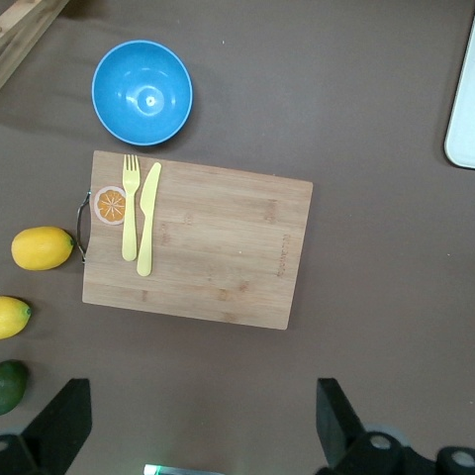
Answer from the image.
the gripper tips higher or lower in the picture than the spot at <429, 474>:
Higher.
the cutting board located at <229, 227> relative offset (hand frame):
10 mm right, then 47 mm up, then 429 mm forward.
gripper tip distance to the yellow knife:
443 mm.
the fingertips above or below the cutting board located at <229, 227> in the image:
Below.
